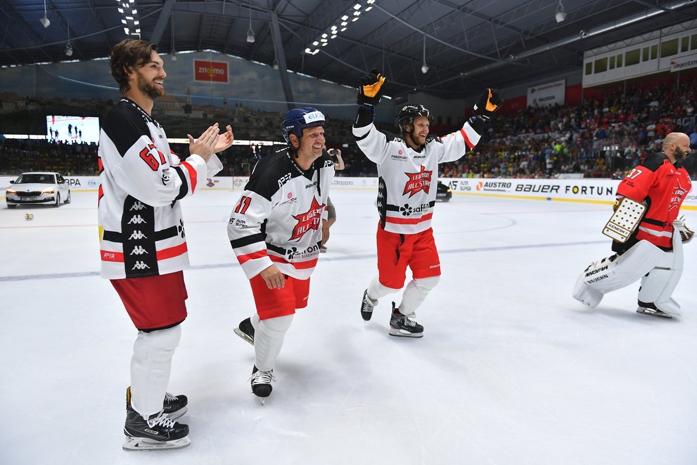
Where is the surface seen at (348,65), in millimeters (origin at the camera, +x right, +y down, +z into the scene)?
(19, -9457, 25312)

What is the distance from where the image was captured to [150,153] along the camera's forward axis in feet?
5.35

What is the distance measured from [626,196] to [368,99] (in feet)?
7.05

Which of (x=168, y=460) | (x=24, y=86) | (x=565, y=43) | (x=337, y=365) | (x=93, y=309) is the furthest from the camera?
(x=24, y=86)

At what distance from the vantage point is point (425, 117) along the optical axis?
9.90 ft

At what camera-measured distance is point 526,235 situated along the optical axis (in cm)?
779

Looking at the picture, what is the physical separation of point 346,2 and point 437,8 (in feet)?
12.2

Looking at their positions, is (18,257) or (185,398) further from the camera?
(18,257)

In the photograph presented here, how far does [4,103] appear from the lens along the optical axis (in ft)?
79.4

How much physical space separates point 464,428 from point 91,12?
2381cm

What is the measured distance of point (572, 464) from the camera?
175 cm

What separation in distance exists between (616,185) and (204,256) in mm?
12694

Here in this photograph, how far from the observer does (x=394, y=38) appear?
2264cm

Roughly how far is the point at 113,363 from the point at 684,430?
2.96 metres

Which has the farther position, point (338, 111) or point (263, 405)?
point (338, 111)

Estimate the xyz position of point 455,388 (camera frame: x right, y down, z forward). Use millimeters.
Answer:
(569, 831, 2385)

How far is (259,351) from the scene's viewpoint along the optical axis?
7.50 ft

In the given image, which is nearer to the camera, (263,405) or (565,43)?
(263,405)

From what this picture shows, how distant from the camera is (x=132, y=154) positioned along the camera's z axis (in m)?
1.60

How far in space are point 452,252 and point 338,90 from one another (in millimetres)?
28383

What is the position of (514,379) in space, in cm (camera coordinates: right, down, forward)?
(92, 82, 249)

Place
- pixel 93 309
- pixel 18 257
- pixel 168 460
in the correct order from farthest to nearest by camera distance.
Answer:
pixel 18 257 > pixel 93 309 > pixel 168 460

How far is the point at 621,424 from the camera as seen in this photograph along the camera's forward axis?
2037mm
